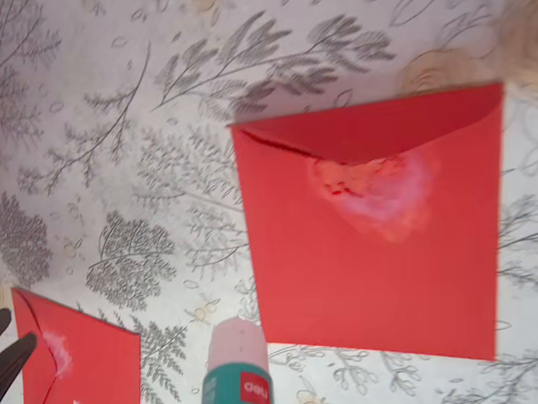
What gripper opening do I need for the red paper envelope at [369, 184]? 11.5cm wide.
